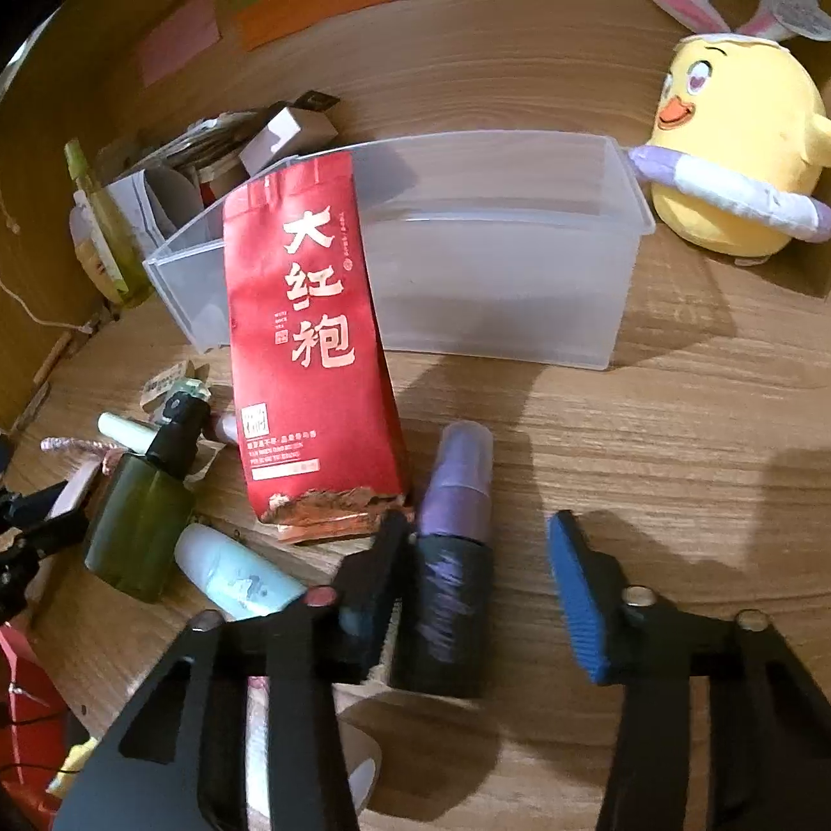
From the lens, the purple cap is about 11 cm away.
The breadth of the purple cap is about 2 cm.
From the lens, the red packet is about 11 cm away.
